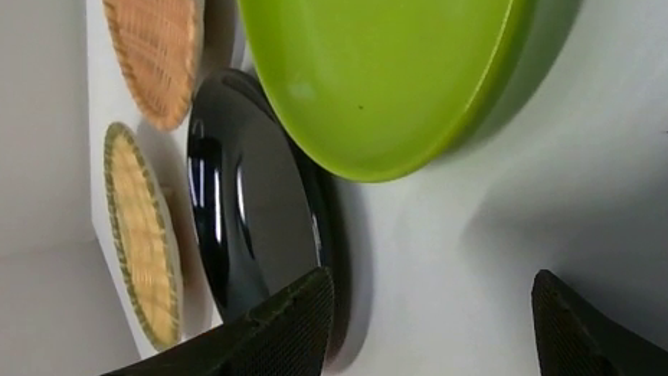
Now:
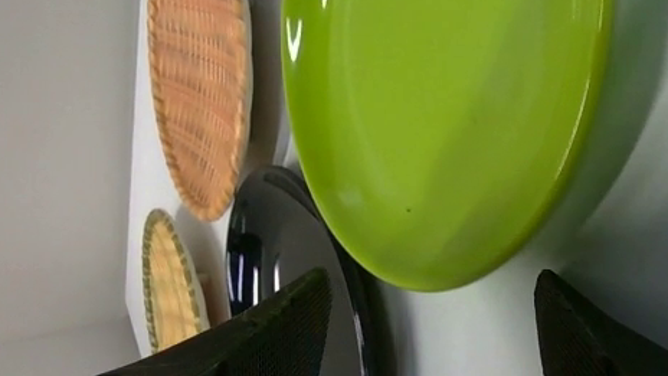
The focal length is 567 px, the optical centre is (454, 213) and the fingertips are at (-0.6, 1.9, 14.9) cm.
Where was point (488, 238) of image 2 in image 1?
[432, 132]
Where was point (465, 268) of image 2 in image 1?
[412, 159]
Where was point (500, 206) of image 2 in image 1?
[442, 99]
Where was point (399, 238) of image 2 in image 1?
[351, 134]
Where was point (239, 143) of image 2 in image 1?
[193, 46]
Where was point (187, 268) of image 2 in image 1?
[150, 180]
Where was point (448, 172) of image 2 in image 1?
[396, 67]
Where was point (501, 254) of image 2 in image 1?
[443, 145]
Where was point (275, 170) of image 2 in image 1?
[232, 73]
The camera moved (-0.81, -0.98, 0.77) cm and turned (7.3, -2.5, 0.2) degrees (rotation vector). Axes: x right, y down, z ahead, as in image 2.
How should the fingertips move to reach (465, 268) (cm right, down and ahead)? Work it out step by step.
Same point in image 1: (412, 159)
Lens distortion: small
Corrected for the turn = (412, 159) rotated by (-7.3, 2.5, -0.2) degrees = (437, 232)
Parallax in y = 232 - 268 = -36 px
Pixels from centre = 232 - 213 = 19 px
Depth = (focal length · move down - pixels from centre · move ahead) / parallax = (567 · (-0.98) - 19 · 0.77) / (-36) = (-555.66 - 14.63) / (-36) = -570.29 / (-36) = 15.8 cm
Right of the camera = (x - centre x) · depth / focal length = (465 - 454) · 15.8 / 567 = 0.3 cm
Down from the camera = (y - centre y) · depth / focal length = (268 - 213) · 15.8 / 567 = 1.5 cm
Offset = (right, down, depth) - fingertips = (0.3, 1.5, 15.8) - (-0.6, 1.9, 14.9) = (0.9, -0.4, 0.9) cm
Is that point where the fingertips would close? maybe
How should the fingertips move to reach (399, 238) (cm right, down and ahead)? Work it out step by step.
Same point in image 1: (351, 134)
Lens distortion: small
Corrected for the turn = (351, 134) rotated by (-7.3, 2.5, -0.2) degrees = (377, 207)
Parallax in y = 207 - 238 = -31 px
Pixels from centre = 207 - 213 = -6 px
Depth = (focal length · move down - pixels from centre · move ahead) / parallax = (567 · (-0.98) - (-6) · 0.77) / (-31) = (-555.66 - (-4.62)) / (-31) = -551.04 / (-31) = 17.8 cm
Right of the camera = (x - centre x) · depth / focal length = (399 - 454) · 17.8 / 567 = -1.7 cm
Down from the camera = (y - centre y) · depth / focal length = (238 - 213) · 17.8 / 567 = 0.8 cm
Offset = (right, down, depth) - fingertips = (-1.7, 0.8, 17.8) - (-0.6, 1.9, 14.9) = (-1.1, -1.1, 2.9) cm
Is that point where the fingertips would close? no
